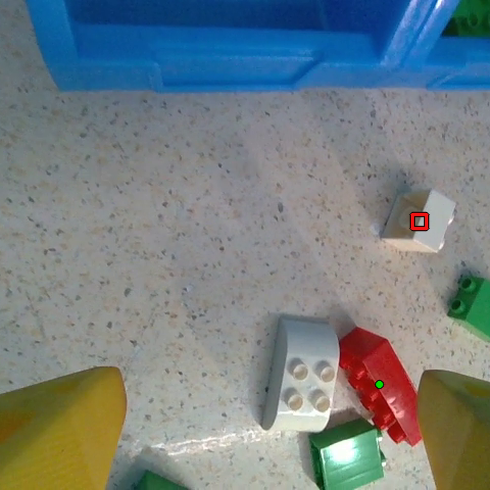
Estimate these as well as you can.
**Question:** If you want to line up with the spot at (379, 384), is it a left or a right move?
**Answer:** right

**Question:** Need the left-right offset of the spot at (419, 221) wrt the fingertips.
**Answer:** right by 0.082 m

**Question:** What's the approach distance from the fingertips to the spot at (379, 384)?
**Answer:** 0.090 m

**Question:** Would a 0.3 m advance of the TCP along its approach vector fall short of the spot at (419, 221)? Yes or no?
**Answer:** no

